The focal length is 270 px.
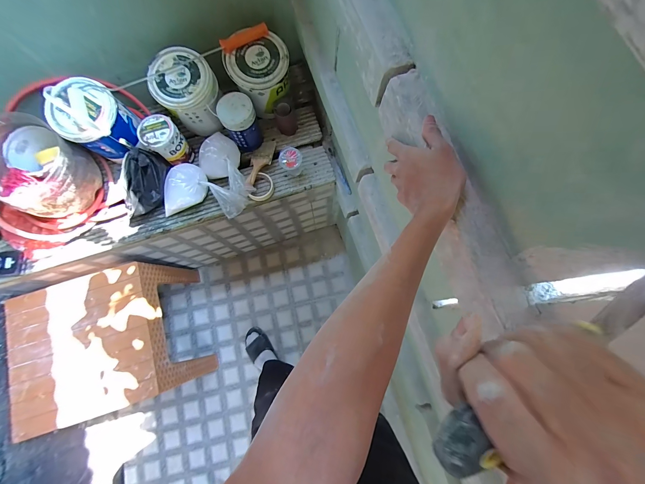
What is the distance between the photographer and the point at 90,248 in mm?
899

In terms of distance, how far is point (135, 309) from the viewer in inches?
36.76

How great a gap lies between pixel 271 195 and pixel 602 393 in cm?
88.2

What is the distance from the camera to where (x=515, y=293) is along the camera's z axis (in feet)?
1.010

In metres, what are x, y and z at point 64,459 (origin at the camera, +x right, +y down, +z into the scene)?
(-0.891, 0.753, 0.945)

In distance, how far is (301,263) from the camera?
4.770ft

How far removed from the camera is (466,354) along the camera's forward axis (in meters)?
0.144

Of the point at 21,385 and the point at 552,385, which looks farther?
the point at 21,385

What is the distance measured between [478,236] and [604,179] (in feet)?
0.431

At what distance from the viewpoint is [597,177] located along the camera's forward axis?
0.205 metres

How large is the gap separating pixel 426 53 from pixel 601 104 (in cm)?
22.3

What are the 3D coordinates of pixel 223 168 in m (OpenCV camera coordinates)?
(-0.319, -0.237, 0.878)

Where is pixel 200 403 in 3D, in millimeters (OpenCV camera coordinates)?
(-564, 747, 1263)

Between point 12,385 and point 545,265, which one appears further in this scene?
point 12,385

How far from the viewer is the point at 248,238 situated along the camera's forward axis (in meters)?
1.256

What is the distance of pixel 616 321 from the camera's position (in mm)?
162

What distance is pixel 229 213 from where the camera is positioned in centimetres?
90.2

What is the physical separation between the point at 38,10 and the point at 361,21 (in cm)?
84.9

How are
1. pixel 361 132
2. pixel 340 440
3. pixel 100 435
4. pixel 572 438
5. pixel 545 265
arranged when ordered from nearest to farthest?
pixel 572 438, pixel 340 440, pixel 545 265, pixel 361 132, pixel 100 435

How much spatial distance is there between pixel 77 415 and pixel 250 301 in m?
0.713

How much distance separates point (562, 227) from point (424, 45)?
274mm

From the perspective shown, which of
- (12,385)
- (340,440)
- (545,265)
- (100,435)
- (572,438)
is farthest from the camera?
(100,435)

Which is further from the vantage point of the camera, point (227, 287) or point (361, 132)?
point (227, 287)
